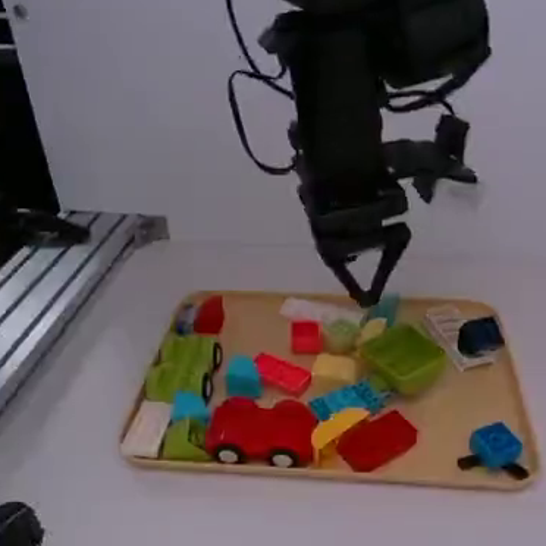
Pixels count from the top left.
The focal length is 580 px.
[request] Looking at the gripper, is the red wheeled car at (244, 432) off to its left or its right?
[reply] I'm going with left.
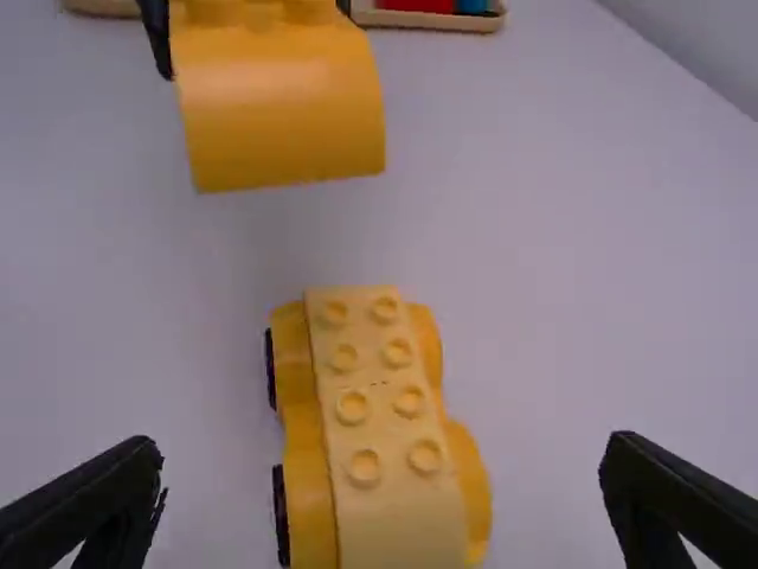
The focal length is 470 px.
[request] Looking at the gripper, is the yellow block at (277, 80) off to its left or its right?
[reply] I'm going with left.
